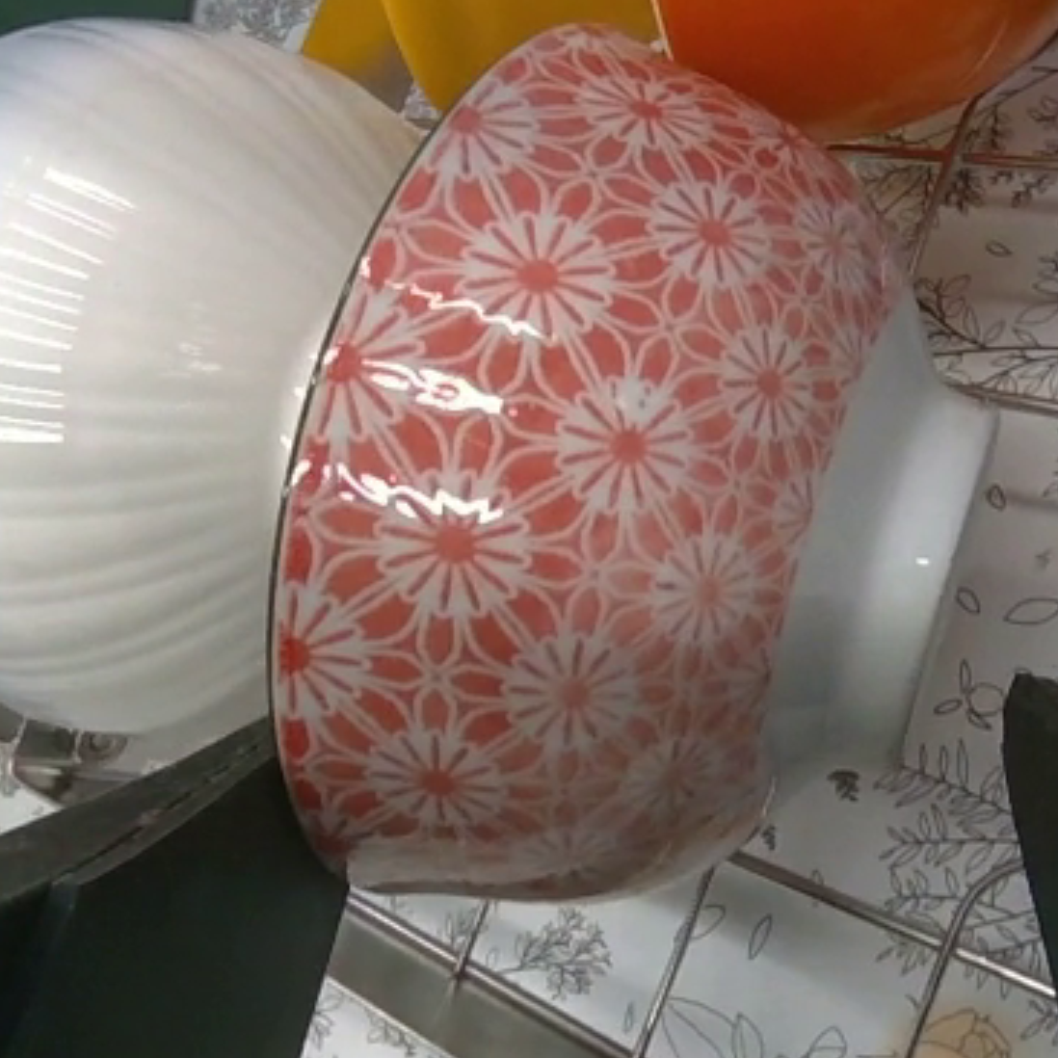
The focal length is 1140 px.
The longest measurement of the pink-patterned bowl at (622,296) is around 9.5 cm.
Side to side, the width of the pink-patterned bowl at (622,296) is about 4.9 cm.
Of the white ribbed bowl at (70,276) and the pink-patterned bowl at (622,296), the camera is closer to the pink-patterned bowl.
